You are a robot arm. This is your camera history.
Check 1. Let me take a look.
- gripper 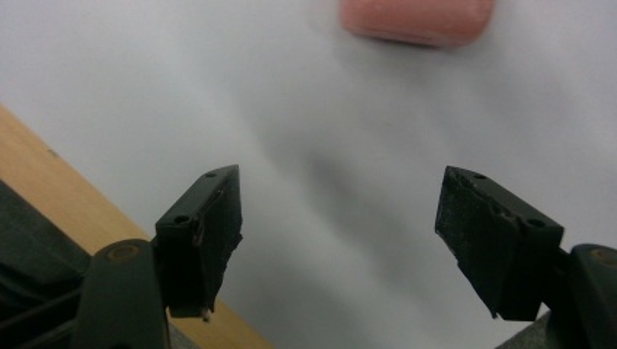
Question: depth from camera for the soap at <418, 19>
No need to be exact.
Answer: approximately 107 mm

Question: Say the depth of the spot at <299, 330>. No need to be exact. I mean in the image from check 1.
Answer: approximately 176 mm

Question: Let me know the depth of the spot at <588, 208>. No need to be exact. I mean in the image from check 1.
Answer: approximately 159 mm

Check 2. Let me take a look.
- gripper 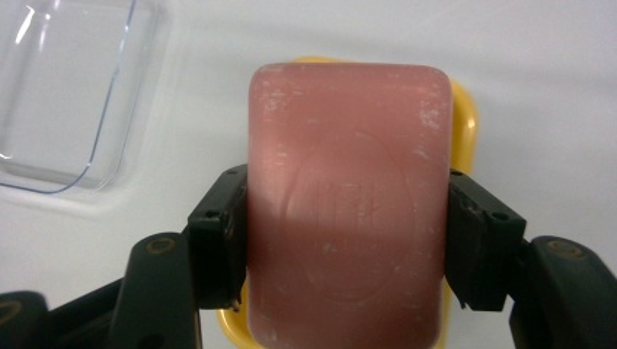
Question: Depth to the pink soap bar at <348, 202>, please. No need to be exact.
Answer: approximately 67 mm

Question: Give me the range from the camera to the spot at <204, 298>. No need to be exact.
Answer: approximately 68 mm

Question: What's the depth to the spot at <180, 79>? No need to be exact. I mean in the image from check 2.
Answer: approximately 189 mm

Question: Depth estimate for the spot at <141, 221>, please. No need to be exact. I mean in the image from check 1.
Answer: approximately 157 mm

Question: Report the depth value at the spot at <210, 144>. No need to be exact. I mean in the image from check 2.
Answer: approximately 181 mm

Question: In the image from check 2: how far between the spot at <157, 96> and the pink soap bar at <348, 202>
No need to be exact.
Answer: approximately 165 mm

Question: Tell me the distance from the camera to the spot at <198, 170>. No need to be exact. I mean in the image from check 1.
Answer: approximately 151 mm

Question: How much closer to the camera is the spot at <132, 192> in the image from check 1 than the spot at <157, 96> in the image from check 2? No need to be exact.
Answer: 35 mm

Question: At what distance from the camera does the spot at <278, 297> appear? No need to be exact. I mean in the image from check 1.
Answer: approximately 170 mm

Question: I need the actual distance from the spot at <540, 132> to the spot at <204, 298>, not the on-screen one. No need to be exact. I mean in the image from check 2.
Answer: approximately 177 mm

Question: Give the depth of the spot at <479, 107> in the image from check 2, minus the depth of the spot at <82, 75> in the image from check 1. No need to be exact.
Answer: 27 mm

